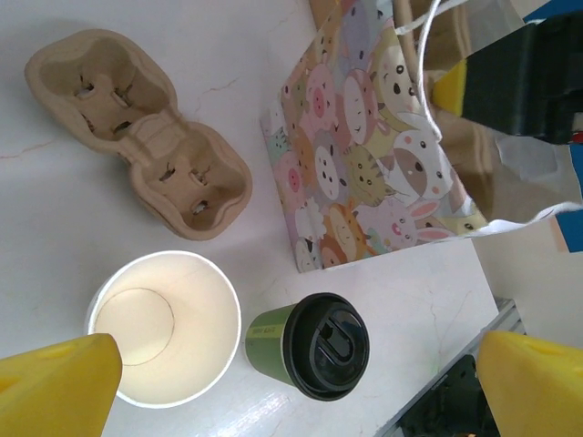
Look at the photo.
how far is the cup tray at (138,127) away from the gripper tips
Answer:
approx. 29 cm
